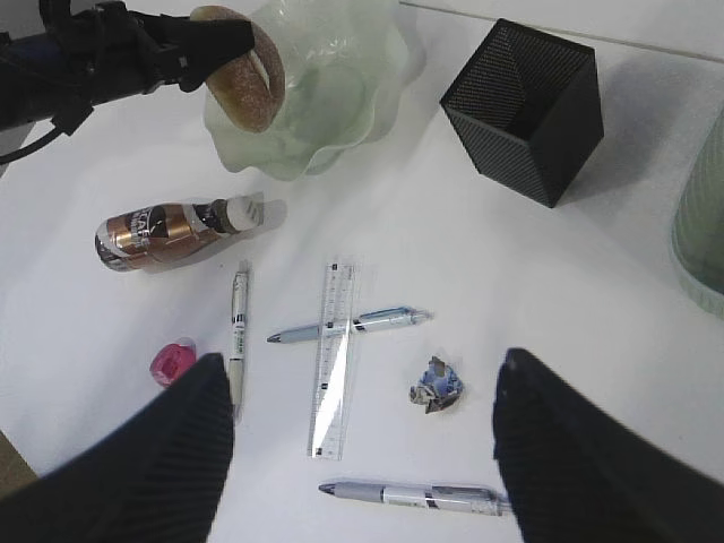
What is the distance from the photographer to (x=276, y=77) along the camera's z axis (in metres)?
0.472

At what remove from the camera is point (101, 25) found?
1.196 feet

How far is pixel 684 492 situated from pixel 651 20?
18.79 inches

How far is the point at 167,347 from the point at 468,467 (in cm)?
30.1

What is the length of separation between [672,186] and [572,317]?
4.64 inches

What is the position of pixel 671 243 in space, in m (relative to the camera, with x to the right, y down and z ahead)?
(0.168, -0.003, 0.305)

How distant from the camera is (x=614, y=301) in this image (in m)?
0.390

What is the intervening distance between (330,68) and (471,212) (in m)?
0.236

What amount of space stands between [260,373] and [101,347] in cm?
22.0

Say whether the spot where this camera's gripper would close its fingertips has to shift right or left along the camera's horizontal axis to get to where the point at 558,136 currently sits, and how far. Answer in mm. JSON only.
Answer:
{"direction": "right", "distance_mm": 129}

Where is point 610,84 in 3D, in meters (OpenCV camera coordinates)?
(0.197, -0.132, 0.448)

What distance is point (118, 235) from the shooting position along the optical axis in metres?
0.564

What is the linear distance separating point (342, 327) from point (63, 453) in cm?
34.3

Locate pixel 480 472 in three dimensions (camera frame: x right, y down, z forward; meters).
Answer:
(0.081, 0.156, 0.392)

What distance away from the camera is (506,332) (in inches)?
16.37

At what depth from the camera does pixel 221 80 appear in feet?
1.441

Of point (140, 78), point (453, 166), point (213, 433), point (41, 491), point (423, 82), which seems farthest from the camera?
point (423, 82)

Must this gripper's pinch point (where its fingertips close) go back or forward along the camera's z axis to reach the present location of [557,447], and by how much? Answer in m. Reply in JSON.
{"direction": "back", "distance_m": 0.034}

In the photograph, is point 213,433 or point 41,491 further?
point 213,433

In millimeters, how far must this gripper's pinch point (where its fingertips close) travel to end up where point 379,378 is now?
335

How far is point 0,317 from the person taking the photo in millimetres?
704

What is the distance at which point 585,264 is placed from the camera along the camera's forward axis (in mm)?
407

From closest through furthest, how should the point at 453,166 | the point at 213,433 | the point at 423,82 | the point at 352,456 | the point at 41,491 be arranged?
the point at 41,491, the point at 213,433, the point at 352,456, the point at 453,166, the point at 423,82

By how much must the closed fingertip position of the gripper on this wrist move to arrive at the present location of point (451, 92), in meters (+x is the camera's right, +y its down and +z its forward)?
(0.061, -0.134, 0.261)

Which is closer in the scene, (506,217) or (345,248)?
(506,217)

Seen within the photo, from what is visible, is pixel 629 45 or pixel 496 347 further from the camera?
pixel 629 45

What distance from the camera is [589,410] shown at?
0.300ft
